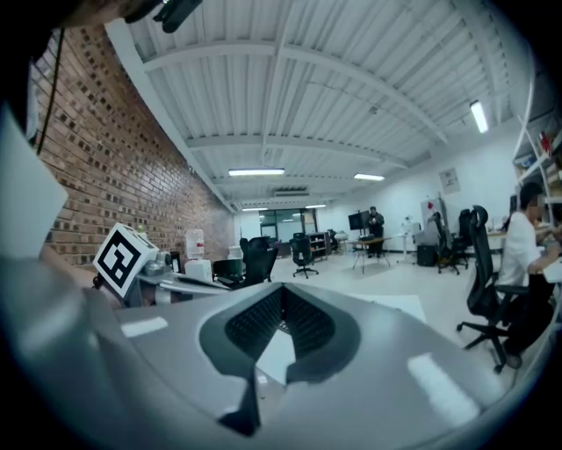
the table near (396,302) observed depth:
0.44 meters.
the point at (212,233) observed depth:
3.16 meters.
the point at (207,228) observed depth:
2.88 meters.
the point at (346,222) observed depth:
5.66 meters.
the point at (179,119) observed depth:
1.40 meters.
the point at (327,243) observed depth:
4.74 meters.
the point at (346,222) to the table near (396,302) straight line:
5.73 meters.
